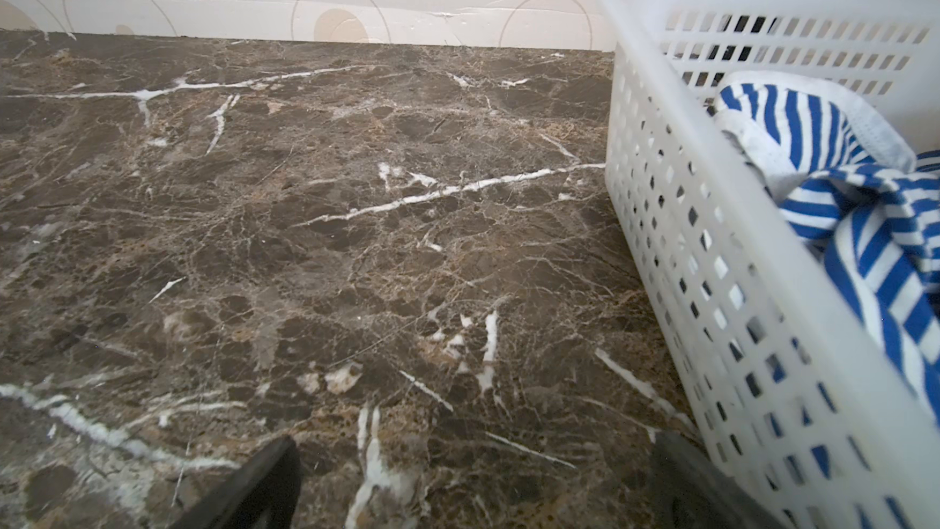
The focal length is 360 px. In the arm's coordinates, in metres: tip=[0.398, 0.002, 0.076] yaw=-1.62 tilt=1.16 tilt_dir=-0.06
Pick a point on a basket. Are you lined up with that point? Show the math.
Basket: pixel (684, 241)
Where the gripper would land, going straight down: (468, 495)
Error right in the picture ≈ 0.081 m
Error up in the picture ≈ 0.072 m
Picture right, in the arm's axes = (cos(yaw), sin(yaw)) = (cos(-1.62), sin(-1.62)) = (-0.049, -0.999)
Picture up, in the arm's axes = (-sin(yaw), cos(yaw)) = (0.999, -0.049)
Move = error right * picture right + error up * picture up = 0.081 * (-0.049, -0.999) + 0.072 * (0.999, -0.049) = (0.068, -0.084) m
New position = tip + move = (0.398, 0.002) + (0.068, -0.084) = (0.466, -0.082) m
Distance to move = sqrt(0.068^2 + (-0.084)^2) = 0.108 m
Lined up (within 0.02 m)? 0.108 >= 0.02, so no
